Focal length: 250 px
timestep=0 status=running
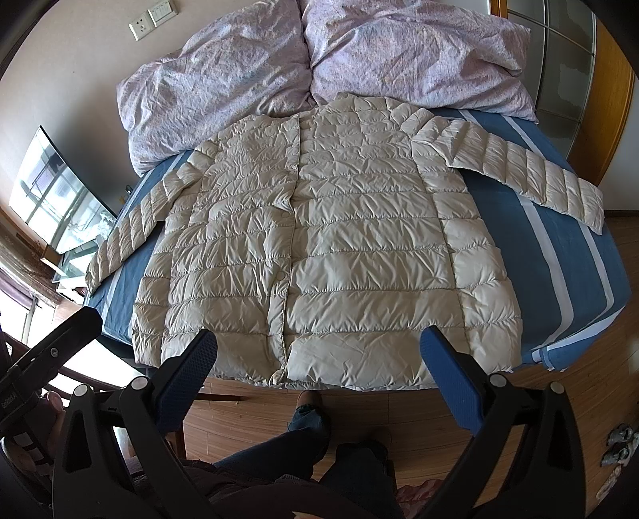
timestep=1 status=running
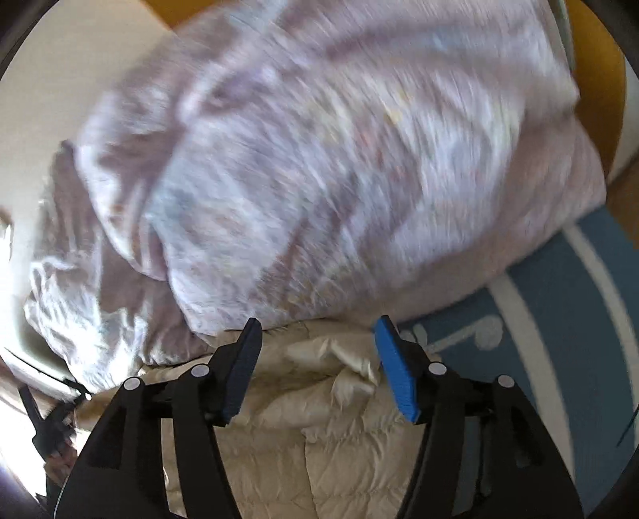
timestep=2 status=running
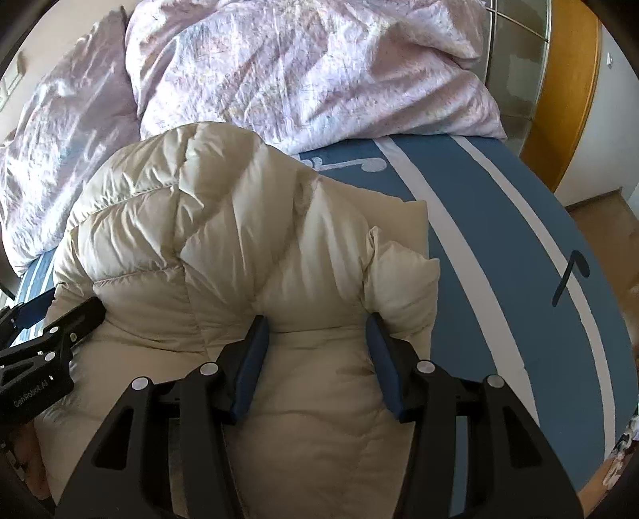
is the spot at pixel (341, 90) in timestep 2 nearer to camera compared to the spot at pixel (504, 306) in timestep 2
No.
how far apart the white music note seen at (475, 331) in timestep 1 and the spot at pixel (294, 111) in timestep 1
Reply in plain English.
From the white music note seen at (475, 331) in timestep 1 to the spot at pixel (294, 111) in timestep 1 it is 24.5 centimetres.
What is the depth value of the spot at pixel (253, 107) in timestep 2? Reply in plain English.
From where the picture was taken, the spot at pixel (253, 107) in timestep 2 is about 25.3 centimetres away.
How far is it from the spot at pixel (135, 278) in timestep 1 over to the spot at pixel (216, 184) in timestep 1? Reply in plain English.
In the real scene, the spot at pixel (135, 278) in timestep 1 and the spot at pixel (216, 184) in timestep 1 are separated by 23.6 centimetres, point to point.
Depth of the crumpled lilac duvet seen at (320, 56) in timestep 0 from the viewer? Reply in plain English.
The distance from the camera to the crumpled lilac duvet seen at (320, 56) in timestep 0 comes out to 43.2 centimetres.
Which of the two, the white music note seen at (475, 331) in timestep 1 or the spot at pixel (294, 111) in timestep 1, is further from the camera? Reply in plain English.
Between the white music note seen at (475, 331) in timestep 1 and the spot at pixel (294, 111) in timestep 1, the one lying at greater depth is the white music note seen at (475, 331) in timestep 1.
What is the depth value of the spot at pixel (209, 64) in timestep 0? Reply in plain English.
The spot at pixel (209, 64) in timestep 0 is at a depth of 42.4 centimetres.
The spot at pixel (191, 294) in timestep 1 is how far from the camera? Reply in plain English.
From where the picture was taken, the spot at pixel (191, 294) in timestep 1 is about 21.3 centimetres away.
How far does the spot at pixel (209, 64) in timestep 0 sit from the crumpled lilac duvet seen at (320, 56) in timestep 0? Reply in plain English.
The estimated distance from the spot at pixel (209, 64) in timestep 0 to the crumpled lilac duvet seen at (320, 56) in timestep 0 is 27.3 centimetres.
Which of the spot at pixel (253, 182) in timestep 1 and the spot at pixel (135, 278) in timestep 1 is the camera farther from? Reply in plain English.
Given the spot at pixel (253, 182) in timestep 1 and the spot at pixel (135, 278) in timestep 1, the farther one from the lens is the spot at pixel (135, 278) in timestep 1.
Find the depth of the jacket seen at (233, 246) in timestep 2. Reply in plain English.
The scene depth at the jacket seen at (233, 246) in timestep 2 is 9.9 centimetres.
